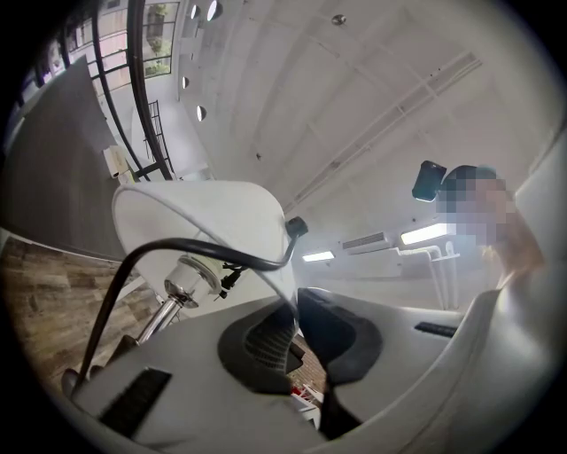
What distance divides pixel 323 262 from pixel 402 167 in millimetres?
2541

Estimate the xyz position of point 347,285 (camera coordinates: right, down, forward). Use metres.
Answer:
(1.575, 1.570, 3.164)

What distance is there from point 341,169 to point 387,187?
0.872 metres

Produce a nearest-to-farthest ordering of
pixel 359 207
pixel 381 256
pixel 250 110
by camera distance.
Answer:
1. pixel 381 256
2. pixel 359 207
3. pixel 250 110

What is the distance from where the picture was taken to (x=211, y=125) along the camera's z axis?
174.76 inches

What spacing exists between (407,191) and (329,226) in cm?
191.5

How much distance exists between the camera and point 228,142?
478.8cm

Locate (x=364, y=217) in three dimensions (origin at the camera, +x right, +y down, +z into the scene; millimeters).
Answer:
(1500, -150, 2397)

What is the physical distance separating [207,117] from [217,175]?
2.829 m

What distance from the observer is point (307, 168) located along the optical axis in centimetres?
305.5

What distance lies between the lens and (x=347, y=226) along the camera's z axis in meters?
2.818

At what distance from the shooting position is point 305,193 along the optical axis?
3.356 metres

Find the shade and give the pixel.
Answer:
(199, 217)

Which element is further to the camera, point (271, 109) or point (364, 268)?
point (271, 109)

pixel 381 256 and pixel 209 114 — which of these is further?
pixel 209 114

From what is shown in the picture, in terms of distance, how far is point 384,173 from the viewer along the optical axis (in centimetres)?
175.4

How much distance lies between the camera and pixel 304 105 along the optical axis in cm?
227.5

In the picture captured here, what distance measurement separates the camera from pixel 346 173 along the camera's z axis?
2.249m
